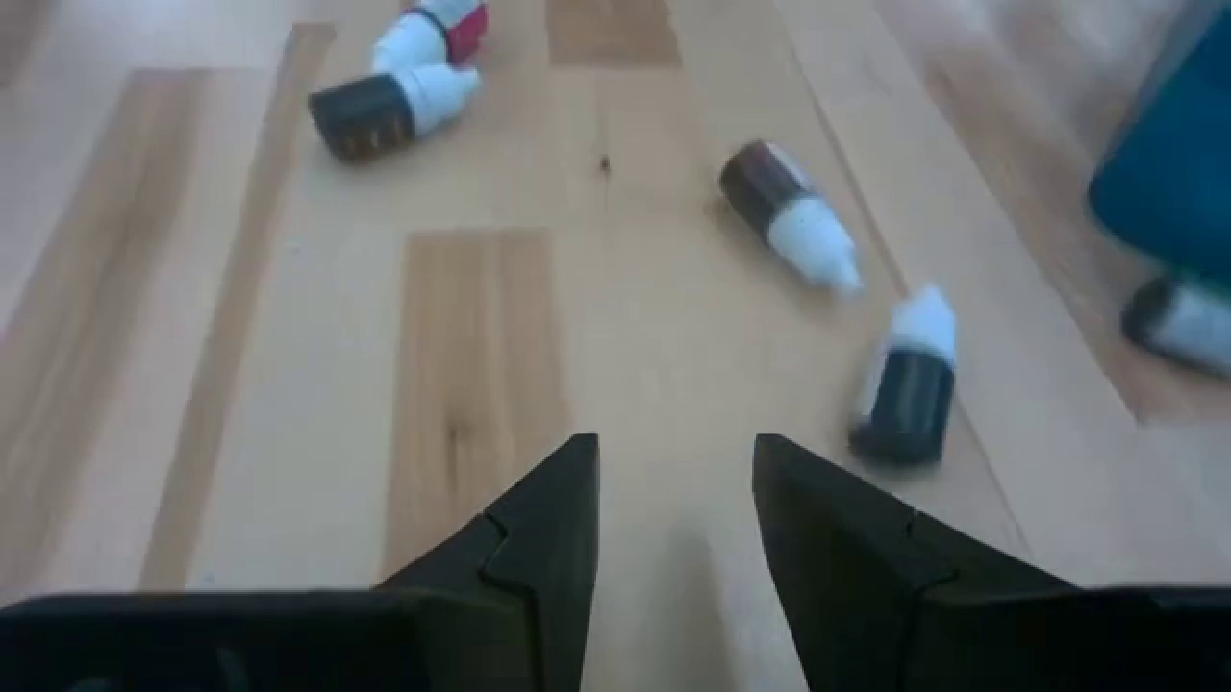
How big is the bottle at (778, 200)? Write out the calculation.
Actual span ≈ 4.8 cm
Opposite edges: (734, 156), (860, 282)
Apparent span = √((860 - 734)² + (282 - 156)²) = 178 px
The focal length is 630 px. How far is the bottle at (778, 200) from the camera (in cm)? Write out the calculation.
Distance = focal length · actual span / apparent span = 630 · 4.8 / 178 = 17.0 cm
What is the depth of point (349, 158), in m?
0.173
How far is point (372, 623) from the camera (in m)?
0.036
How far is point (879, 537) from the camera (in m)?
0.068
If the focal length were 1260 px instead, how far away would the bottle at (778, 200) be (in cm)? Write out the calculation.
Distance = focal length · actual span / apparent span = 1260 · 4.8 / 178 = 34.0 cm
